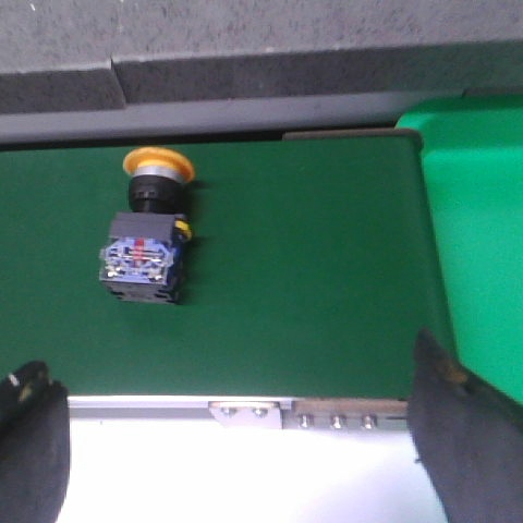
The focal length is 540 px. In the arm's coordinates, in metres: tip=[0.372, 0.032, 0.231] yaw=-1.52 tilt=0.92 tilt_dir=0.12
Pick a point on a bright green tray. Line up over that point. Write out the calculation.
Bright green tray: at (499, 155)
Going straight down, the gripper lands at: (277, 508)
Error right in the picture ≈ 0.169 m
Error up in the picture ≈ 0.216 m
Picture right, in the arm's axes = (cos(yaw), sin(yaw)) = (cos(-1.52), sin(-1.52)) = (0.051, -0.999)
Picture up, in the arm's axes = (-sin(yaw), cos(yaw)) = (0.999, 0.051)
Move = error right × picture right + error up × picture up = 0.169 × (0.051, -0.999) + 0.216 × (0.999, 0.051) = (0.224, -0.158) m
Target = tip + move = (0.372, 0.032) + (0.224, -0.158) = (0.596, -0.126) m
Length of the move = √(0.224² + (-0.158)²) = 0.274 m
Lined up already (within 0.02 m)? 0.274 ≥ 0.02, so no
